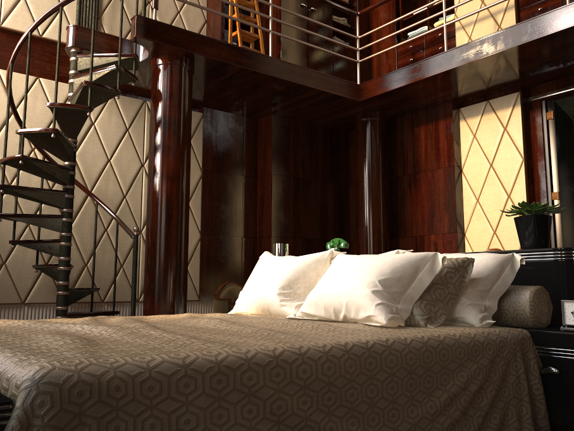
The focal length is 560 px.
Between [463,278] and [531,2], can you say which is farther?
[531,2]

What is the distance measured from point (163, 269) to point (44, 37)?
218cm

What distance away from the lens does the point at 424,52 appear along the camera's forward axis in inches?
222

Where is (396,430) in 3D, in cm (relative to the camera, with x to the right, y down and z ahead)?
(28, 55, 144)

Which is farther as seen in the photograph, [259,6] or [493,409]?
[259,6]

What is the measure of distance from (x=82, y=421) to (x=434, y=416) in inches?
37.6

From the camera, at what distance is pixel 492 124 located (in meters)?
4.91

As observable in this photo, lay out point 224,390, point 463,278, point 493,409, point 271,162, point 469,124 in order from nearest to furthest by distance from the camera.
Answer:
point 224,390
point 493,409
point 463,278
point 469,124
point 271,162

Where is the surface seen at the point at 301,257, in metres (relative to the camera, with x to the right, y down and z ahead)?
(0.06, 0.18, 2.36)

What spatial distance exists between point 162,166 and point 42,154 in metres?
1.00

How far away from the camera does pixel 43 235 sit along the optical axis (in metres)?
4.32

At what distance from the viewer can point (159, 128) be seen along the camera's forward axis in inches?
160

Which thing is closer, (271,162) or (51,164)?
(51,164)

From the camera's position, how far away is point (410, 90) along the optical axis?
193 inches

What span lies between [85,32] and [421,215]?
10.8ft

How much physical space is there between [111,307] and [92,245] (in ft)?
1.74

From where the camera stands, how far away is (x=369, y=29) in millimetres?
6256

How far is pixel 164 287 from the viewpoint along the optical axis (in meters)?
3.91

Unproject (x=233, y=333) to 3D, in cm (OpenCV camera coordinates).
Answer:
(-15, 33, 155)

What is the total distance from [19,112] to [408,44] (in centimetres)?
378

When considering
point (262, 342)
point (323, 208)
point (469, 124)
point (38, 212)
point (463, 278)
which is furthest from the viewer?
point (323, 208)

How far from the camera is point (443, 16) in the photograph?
454 centimetres

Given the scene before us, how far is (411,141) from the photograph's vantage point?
216 inches
